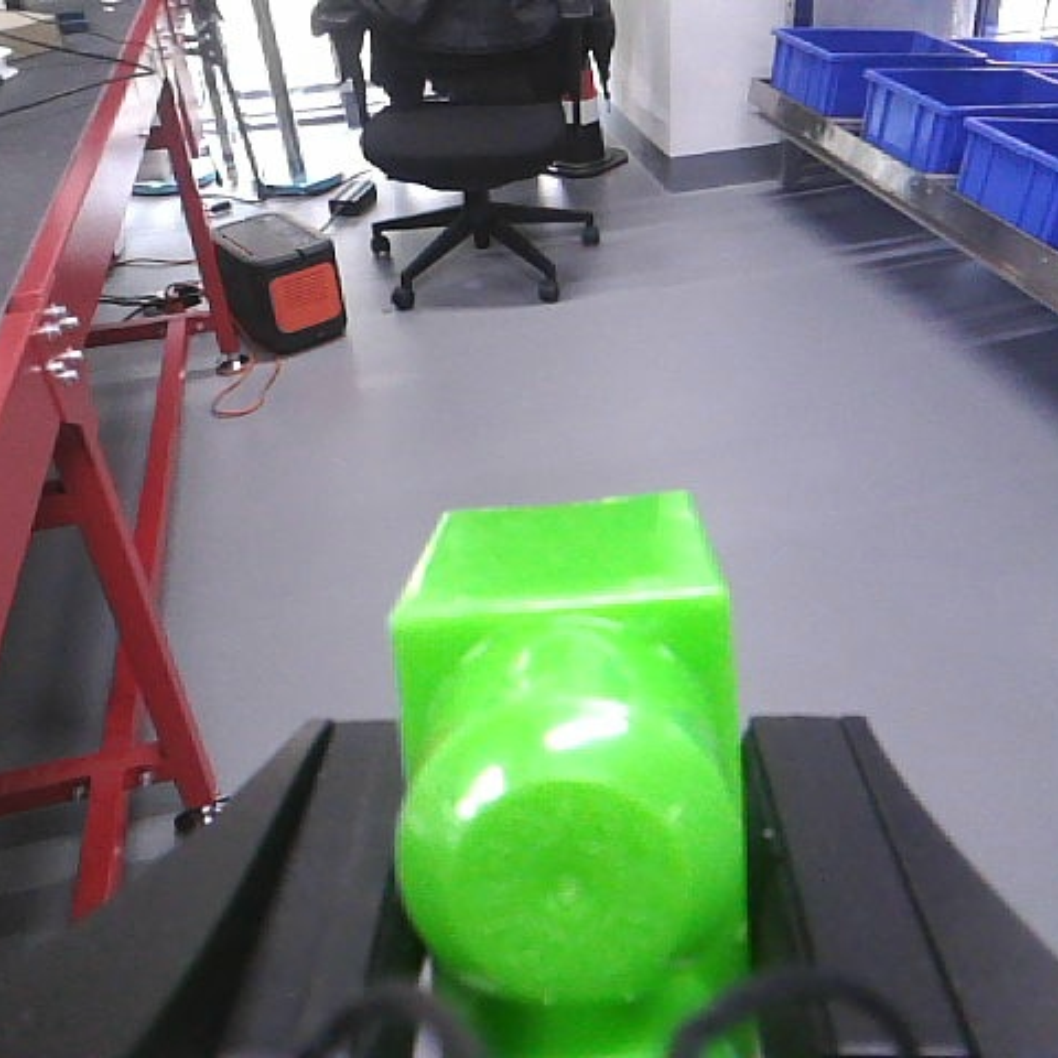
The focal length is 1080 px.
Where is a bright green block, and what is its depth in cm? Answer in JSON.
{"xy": [571, 836], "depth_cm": 8.3}
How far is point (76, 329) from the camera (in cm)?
96.7
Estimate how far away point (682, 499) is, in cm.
13.1
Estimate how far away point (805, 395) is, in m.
2.387
